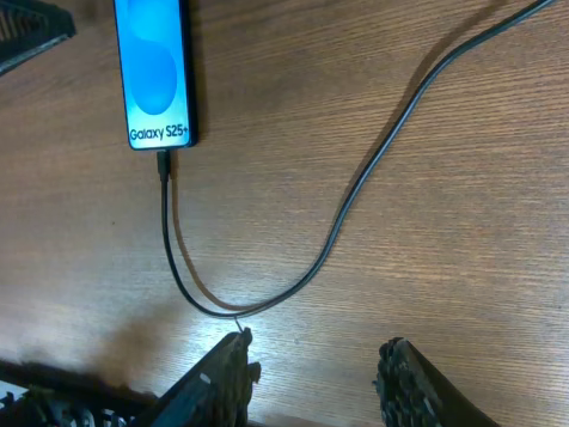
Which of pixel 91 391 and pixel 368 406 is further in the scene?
pixel 91 391

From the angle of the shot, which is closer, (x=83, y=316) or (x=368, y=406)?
(x=368, y=406)

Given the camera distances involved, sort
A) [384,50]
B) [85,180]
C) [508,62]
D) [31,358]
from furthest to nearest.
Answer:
1. [31,358]
2. [85,180]
3. [384,50]
4. [508,62]

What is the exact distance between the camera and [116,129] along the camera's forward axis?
364 mm

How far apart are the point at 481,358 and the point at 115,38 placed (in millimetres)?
377

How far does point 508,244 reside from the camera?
0.209 meters

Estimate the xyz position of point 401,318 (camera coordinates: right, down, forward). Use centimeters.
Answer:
(7.7, 6.9, 25.0)

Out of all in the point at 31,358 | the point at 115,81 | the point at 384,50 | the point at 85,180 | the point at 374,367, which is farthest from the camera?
the point at 31,358

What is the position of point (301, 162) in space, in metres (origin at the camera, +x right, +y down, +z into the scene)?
(0.013, -0.036, 0.270)

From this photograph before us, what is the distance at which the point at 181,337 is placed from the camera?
1.186ft

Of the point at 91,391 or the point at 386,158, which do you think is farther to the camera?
the point at 91,391

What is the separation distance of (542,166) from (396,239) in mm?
92

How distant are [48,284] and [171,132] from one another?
269mm

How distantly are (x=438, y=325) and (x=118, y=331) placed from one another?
1.044ft

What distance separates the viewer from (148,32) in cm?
31.5

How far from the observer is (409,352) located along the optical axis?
8.0 cm

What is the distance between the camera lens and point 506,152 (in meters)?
0.203

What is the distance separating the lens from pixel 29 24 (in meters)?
0.301

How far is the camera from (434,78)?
0.217m

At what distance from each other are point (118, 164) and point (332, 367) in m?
0.259

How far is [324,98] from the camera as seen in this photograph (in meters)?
0.254

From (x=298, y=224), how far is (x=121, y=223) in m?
0.192

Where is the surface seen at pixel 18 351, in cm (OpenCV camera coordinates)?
(-33.6, 17.5, 52.3)
